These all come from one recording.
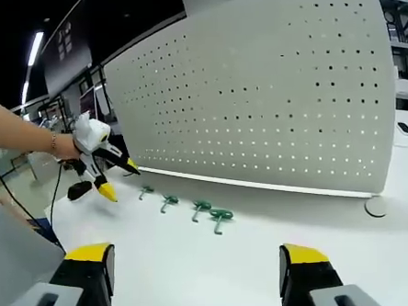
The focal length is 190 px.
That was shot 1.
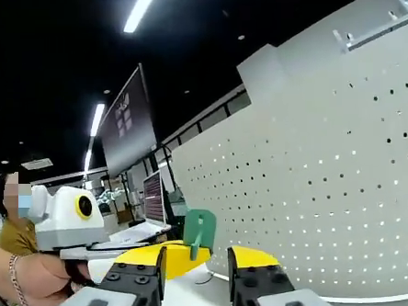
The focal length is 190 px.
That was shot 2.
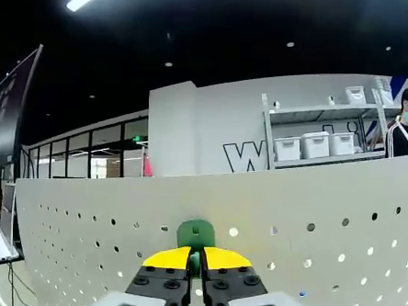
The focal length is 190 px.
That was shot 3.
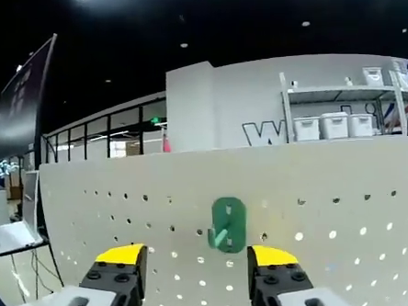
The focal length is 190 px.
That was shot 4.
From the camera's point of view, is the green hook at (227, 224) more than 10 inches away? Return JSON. {"value": false}
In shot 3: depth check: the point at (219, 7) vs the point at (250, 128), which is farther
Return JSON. {"value": "point at (250, 128)"}
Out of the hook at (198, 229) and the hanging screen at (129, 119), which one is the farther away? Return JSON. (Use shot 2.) {"value": "hanging screen"}
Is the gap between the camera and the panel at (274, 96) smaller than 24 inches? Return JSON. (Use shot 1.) {"value": true}
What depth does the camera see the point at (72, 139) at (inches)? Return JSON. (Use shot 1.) {"value_in": 15.0}
